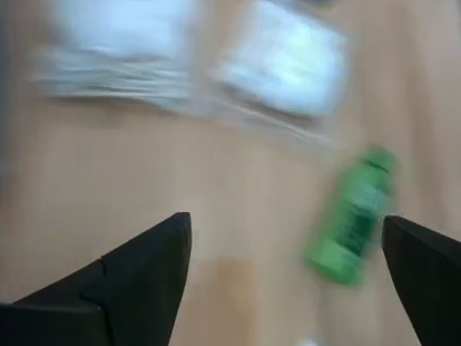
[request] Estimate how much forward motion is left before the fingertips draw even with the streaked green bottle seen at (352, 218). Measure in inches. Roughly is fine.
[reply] It's 4 in.
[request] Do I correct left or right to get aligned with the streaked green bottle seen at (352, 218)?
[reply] Right for the streaked green bottle seen at (352, 218).
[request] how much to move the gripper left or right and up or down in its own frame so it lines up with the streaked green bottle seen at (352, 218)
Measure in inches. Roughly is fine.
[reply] It's 2 in to the right and 2 in down.
